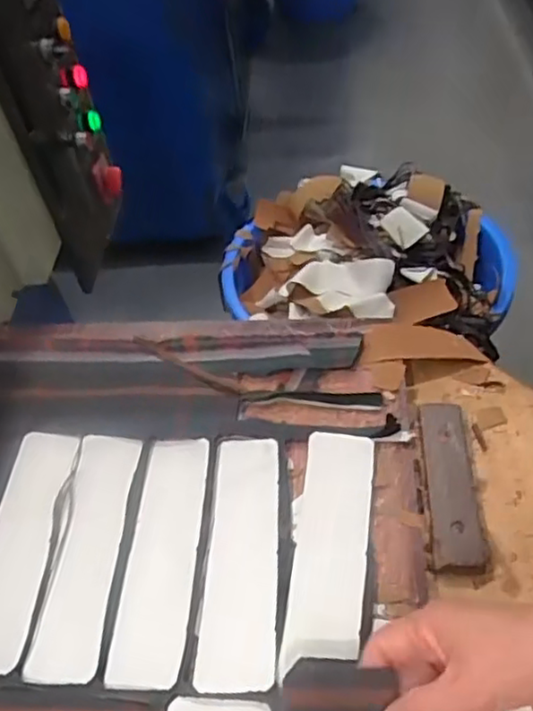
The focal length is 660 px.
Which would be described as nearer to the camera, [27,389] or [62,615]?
[62,615]

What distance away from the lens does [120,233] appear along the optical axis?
72.24 inches

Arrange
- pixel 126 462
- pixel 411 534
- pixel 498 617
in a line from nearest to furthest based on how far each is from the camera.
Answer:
1. pixel 498 617
2. pixel 411 534
3. pixel 126 462

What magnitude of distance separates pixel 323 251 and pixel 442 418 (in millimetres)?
708

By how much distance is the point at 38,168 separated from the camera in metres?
0.807

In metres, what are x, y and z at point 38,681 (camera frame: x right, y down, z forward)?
(-0.157, 0.225, 0.448)

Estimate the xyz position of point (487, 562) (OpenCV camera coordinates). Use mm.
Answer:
(173, 162, 508)

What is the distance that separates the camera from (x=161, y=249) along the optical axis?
195.8cm

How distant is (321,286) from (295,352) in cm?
61.7

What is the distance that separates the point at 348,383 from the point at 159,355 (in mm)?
180

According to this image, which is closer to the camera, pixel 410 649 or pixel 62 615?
pixel 410 649

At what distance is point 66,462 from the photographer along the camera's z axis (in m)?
0.563

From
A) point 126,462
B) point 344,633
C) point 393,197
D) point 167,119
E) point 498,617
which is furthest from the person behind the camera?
point 167,119

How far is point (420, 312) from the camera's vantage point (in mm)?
1143

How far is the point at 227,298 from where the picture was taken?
1.320m

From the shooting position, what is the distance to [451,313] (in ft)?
3.747

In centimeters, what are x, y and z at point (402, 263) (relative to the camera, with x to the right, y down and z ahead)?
(24.2, -16.3, 117.8)

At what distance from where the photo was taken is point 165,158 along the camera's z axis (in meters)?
1.734

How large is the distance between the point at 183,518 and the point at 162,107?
1.305m

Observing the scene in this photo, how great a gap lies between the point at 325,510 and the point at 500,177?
1751 millimetres

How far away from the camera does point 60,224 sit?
2.869 ft

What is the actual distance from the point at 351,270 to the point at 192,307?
1.144m
